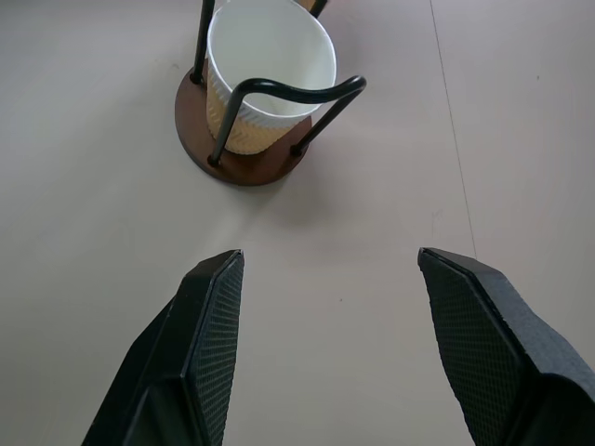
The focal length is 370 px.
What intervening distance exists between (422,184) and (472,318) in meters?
0.286

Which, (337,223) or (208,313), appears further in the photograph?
(337,223)

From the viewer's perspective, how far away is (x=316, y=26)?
0.717 ft

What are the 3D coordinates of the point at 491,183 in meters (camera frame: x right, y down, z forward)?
(0.205, -0.041, 0.375)

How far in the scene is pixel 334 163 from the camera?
30.7 cm

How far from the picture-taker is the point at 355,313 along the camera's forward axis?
284 millimetres

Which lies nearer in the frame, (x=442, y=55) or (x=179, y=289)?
(x=179, y=289)

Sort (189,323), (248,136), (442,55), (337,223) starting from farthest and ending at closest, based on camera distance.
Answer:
(442,55) > (337,223) > (248,136) > (189,323)

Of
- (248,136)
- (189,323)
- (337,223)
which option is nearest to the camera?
(189,323)

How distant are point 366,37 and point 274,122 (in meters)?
0.200

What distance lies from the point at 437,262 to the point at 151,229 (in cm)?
20.4

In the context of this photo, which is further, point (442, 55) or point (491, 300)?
point (442, 55)

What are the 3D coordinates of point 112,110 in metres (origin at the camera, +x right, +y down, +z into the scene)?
(-0.125, -0.079, 0.253)

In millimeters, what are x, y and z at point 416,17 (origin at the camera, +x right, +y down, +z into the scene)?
(127, -212, 374)

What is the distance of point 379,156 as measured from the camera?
32.6 cm

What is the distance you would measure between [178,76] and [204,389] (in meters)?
0.264

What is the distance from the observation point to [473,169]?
0.369 metres

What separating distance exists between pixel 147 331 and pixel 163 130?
8.90 inches

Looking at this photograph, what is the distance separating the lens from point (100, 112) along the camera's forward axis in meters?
0.250

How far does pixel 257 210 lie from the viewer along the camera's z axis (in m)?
0.277

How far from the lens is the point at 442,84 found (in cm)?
37.3

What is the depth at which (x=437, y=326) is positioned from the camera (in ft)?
0.304

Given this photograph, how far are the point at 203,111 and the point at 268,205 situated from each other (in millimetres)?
84
